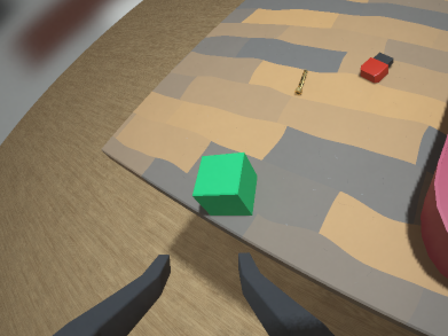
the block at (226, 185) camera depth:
271mm
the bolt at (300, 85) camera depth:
363mm
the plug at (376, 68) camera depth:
321mm
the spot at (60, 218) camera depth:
1890mm
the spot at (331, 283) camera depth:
229mm
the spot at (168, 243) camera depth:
1443mm
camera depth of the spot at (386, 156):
271mm
